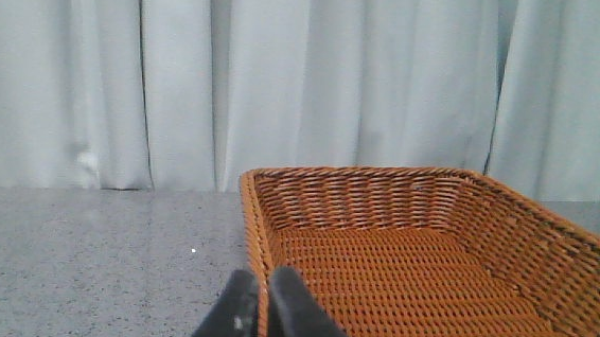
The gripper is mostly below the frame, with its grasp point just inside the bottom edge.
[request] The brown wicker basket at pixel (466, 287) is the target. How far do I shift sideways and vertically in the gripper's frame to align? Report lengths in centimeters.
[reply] right 15.9, down 14.2
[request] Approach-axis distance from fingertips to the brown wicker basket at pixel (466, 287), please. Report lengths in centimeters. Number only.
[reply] 24.5
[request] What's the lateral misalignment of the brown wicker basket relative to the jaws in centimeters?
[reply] right 15.9
